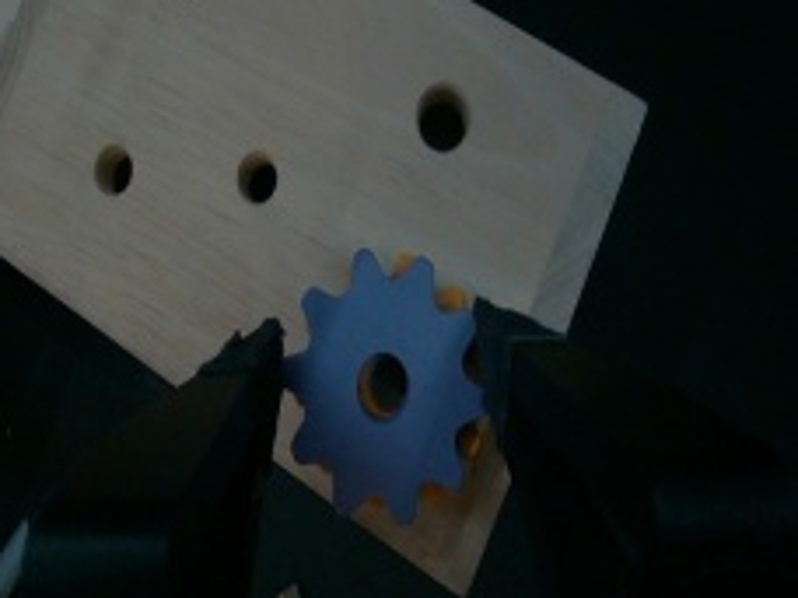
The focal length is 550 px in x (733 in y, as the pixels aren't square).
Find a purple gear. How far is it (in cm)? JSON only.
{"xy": [379, 316], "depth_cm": 14.0}
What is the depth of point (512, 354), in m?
0.117
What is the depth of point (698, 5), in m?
0.279
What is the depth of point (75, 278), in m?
0.184
